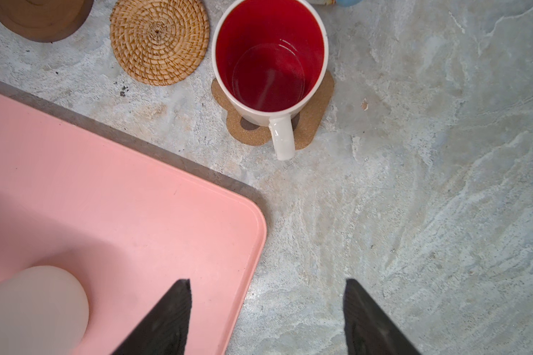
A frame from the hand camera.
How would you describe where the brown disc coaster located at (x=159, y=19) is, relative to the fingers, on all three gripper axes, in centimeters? left: 10.5 cm / up: 9.3 cm / forward: 23.2 cm
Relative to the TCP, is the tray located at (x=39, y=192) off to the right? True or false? false
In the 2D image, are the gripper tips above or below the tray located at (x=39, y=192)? below
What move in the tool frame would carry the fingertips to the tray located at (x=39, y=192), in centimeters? left: 23.9 cm / down: 6.4 cm / forward: 16.1 cm
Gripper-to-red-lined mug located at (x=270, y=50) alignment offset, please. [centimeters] right: 1.2 cm / up: 6.7 cm
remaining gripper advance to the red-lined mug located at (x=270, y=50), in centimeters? 20.2 cm
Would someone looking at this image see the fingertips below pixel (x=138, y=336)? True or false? false
